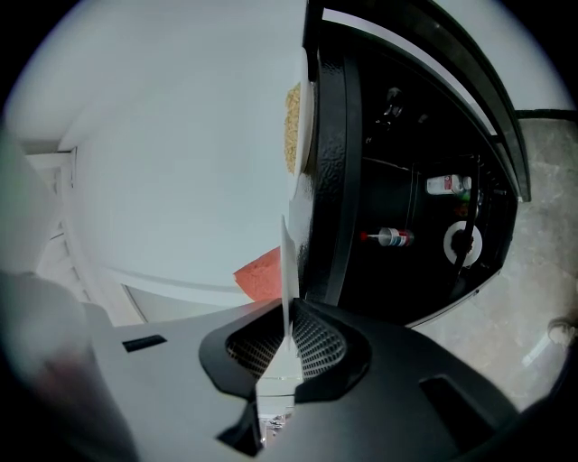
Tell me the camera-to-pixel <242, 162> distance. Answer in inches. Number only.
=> 16.0
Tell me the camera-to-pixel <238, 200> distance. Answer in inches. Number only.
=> 17.6
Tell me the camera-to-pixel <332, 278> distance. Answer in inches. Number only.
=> 4.6
